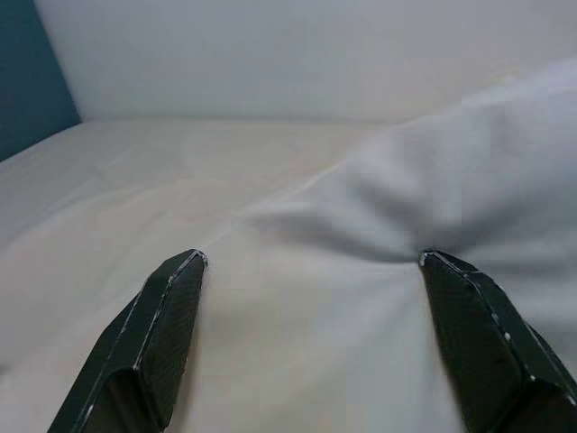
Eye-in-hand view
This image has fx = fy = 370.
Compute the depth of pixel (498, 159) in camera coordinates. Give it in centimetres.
10.2
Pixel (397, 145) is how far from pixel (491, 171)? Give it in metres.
0.026
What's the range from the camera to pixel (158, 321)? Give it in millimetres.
74
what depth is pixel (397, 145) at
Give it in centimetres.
10.8
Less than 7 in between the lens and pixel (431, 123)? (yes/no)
Yes.
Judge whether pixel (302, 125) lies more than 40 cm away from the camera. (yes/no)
Yes.
